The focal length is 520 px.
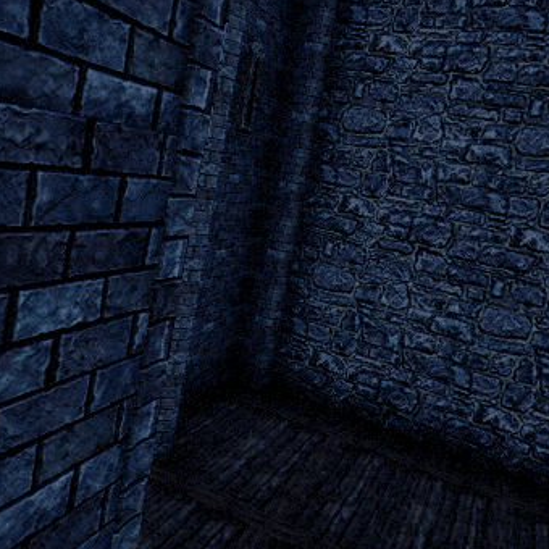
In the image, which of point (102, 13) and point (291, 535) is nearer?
point (102, 13)

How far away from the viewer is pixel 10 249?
1643mm

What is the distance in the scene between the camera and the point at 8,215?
1.60m

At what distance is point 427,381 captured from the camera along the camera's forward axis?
10.5 metres

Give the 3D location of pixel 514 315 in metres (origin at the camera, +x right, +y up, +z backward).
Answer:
(4.54, -0.75, -9.51)

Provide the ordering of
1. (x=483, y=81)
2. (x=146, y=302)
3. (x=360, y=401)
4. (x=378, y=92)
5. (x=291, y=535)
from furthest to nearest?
(x=360, y=401), (x=378, y=92), (x=483, y=81), (x=291, y=535), (x=146, y=302)

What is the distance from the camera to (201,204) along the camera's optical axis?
8035mm

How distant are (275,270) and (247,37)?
4.82 metres

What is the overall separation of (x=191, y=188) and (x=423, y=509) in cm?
796

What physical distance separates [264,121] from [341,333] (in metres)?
4.75

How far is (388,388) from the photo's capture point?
1085cm

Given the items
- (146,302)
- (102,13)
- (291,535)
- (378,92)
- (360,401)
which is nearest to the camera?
(102,13)

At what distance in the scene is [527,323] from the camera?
9.42 meters

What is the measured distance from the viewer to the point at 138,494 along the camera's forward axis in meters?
2.62

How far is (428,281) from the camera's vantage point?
33.4ft

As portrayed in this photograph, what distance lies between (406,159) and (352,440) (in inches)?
219

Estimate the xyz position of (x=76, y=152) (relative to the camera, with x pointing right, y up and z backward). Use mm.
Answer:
(-642, 411, -1736)

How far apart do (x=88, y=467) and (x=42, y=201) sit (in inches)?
44.5

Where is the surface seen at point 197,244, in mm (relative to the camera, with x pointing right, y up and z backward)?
(-1149, 512, -8188)

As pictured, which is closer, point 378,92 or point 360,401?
point 378,92

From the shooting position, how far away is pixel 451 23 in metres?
9.27

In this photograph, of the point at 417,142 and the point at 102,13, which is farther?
the point at 417,142

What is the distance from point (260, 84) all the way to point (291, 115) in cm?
106
